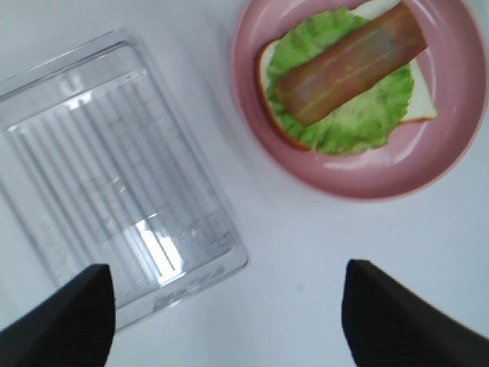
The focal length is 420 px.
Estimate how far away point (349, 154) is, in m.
0.328
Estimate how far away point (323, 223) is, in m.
0.359
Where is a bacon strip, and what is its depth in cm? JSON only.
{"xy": [365, 56], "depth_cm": 32.4}
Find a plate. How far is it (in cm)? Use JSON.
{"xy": [421, 151], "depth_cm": 35.6}
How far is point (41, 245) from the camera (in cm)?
33.9
